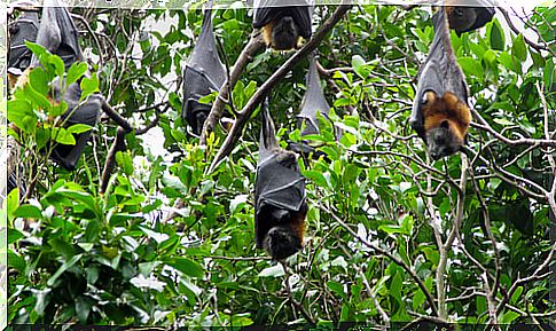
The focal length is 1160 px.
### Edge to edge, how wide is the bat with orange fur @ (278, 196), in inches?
3.5

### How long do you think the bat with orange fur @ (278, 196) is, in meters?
0.280

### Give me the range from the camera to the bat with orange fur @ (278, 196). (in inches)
80.6

